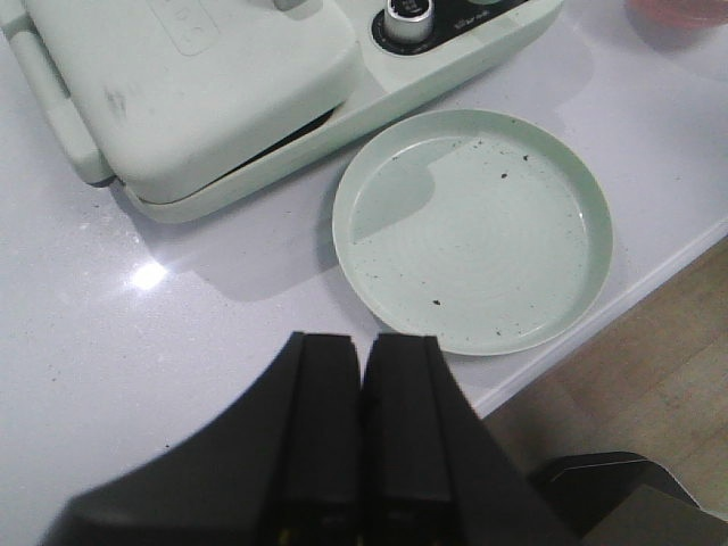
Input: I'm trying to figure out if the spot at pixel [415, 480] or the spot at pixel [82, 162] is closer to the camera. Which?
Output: the spot at pixel [415, 480]
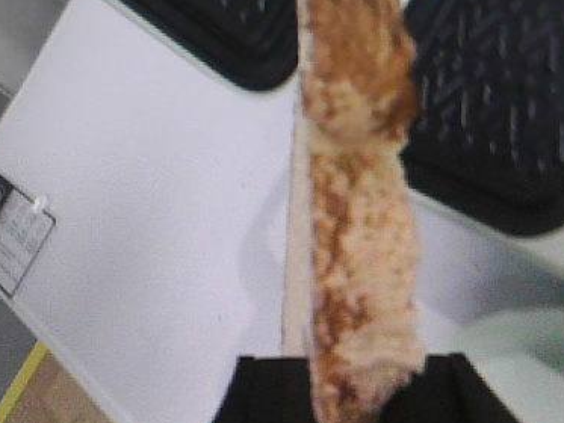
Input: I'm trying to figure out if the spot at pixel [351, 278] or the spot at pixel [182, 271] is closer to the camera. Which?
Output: the spot at pixel [351, 278]
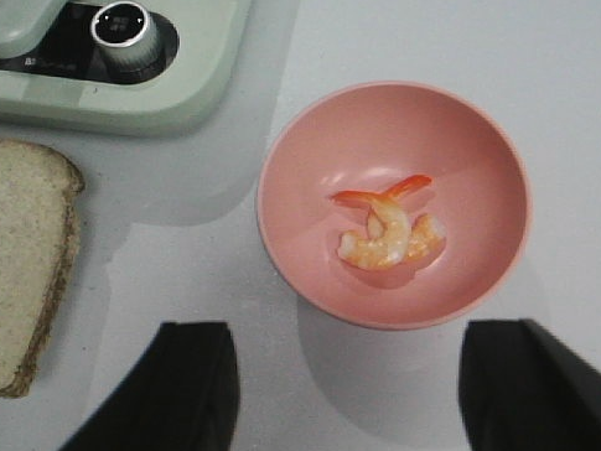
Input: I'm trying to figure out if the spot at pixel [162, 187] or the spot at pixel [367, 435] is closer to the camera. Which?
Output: the spot at pixel [367, 435]
